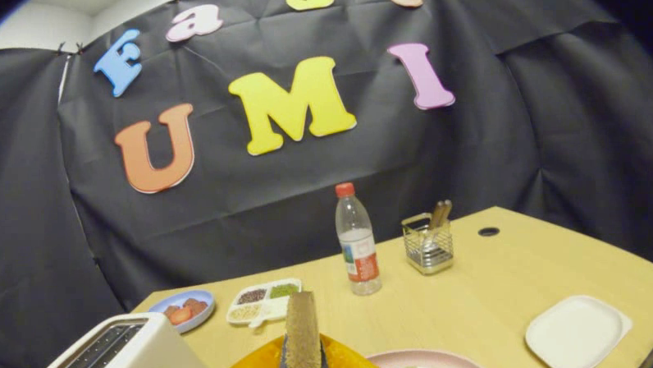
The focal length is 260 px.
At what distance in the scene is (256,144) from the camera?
80.0 centimetres

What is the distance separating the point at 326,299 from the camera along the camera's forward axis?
1.521 feet

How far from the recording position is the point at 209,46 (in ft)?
2.510

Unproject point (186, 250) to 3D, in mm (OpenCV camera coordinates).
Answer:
(-459, 239, 752)

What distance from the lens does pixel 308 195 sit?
31.94 inches

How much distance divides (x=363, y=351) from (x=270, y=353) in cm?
26.9

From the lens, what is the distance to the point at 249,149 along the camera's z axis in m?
0.798

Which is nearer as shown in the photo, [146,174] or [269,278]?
[269,278]

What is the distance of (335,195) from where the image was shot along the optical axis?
2.698 ft

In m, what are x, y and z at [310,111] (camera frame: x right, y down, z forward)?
(-0.048, -0.268, 0.817)

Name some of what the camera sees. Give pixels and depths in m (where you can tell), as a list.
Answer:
- blue plate (210, 302): 0.482 m
- clear plastic water bottle (357, 241)
- wire mesh holder (428, 244)
- pale wooden desk (479, 304): 0.321 m

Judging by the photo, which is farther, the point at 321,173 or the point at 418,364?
the point at 321,173

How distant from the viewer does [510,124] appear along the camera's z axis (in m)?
0.835

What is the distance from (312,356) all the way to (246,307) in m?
0.447

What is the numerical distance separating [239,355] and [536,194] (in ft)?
3.890

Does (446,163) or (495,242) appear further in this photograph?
(446,163)

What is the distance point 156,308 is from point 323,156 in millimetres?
701

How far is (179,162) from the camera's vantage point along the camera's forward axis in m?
0.765
